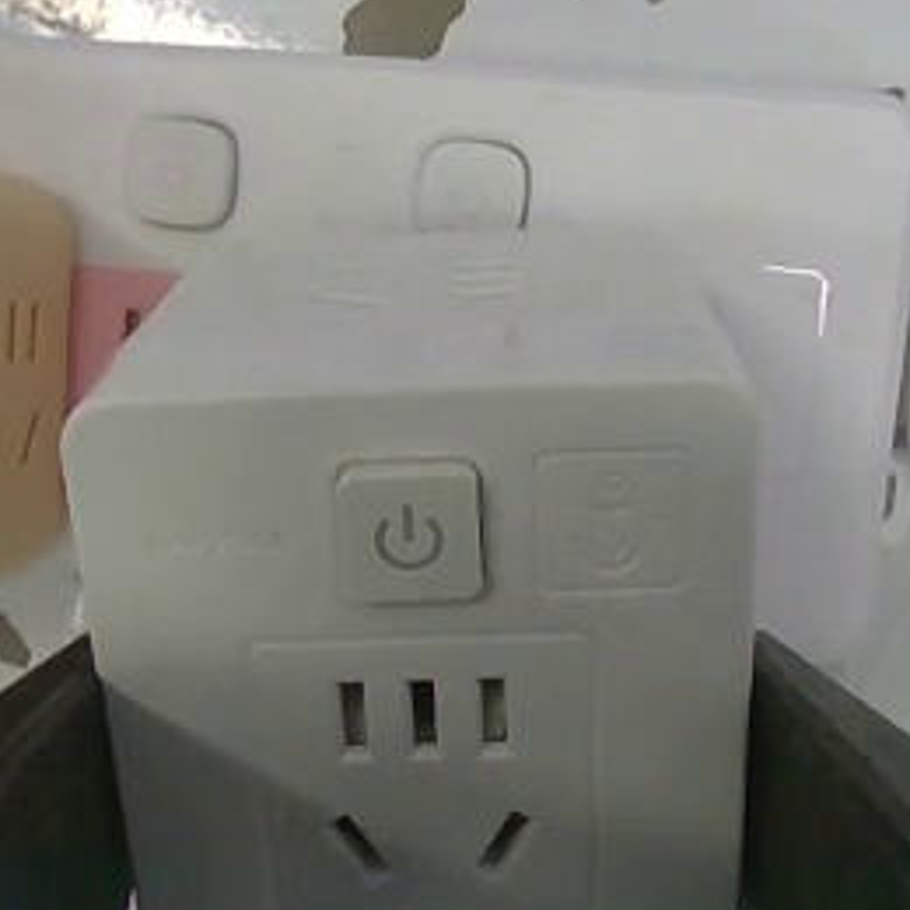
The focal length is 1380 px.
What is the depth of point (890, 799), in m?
0.10
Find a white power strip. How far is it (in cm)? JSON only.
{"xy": [782, 187], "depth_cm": 18.6}
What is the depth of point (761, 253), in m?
0.19
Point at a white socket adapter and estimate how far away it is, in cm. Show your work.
Pixel: (414, 491)
Edges: (84, 597), (749, 584)
Size in the image = sqrt((749 - 84)**2 + (597 - 584)**2) = 665 px
Physical size ~ 5.8 cm
Depth = focal length * physical size / size in the image = 1380 * 5.8 / 665 = 12.0 cm
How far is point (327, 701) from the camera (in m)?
0.12
